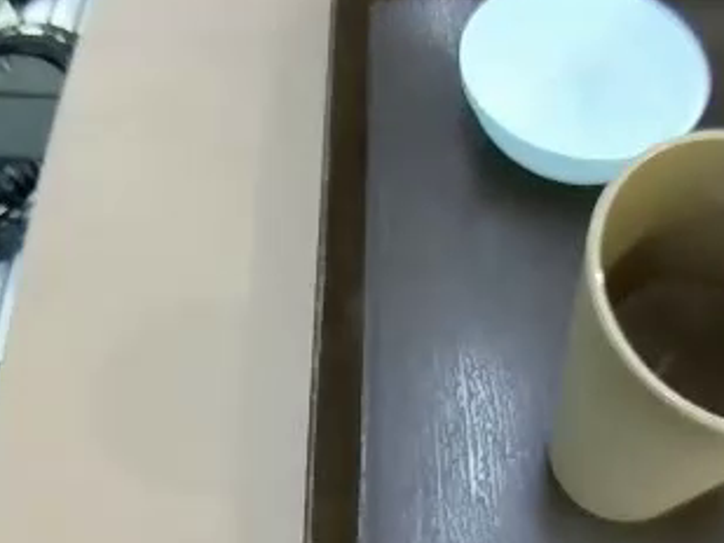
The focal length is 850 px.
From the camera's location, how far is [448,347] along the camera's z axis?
370mm

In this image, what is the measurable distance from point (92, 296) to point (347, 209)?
0.13 m

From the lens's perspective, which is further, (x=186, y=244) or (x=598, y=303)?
(x=186, y=244)

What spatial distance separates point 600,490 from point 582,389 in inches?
2.81

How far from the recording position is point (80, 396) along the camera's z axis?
377mm

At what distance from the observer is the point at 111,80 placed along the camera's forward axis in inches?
18.44

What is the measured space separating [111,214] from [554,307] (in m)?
0.22

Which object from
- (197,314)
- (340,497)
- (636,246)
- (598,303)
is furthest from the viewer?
(197,314)

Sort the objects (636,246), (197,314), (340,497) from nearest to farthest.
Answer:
(636,246) → (340,497) → (197,314)

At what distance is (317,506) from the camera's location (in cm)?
32.6

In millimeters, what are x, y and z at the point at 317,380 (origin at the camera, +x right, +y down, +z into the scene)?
(-18, 45, 350)

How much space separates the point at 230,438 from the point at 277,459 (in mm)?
23

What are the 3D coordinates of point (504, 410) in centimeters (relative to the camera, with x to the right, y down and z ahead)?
(6.1, 5.8, 35.4)

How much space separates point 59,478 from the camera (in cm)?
35.9

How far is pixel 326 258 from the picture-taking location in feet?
1.24

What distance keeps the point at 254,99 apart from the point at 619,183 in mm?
275

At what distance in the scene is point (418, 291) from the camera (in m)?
0.38

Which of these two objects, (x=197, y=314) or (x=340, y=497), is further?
(x=197, y=314)

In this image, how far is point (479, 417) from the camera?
1.159 ft

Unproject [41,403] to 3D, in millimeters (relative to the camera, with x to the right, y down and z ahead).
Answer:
(-151, 60, 377)

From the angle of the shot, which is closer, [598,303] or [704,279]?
[598,303]

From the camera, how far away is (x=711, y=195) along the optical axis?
241 millimetres
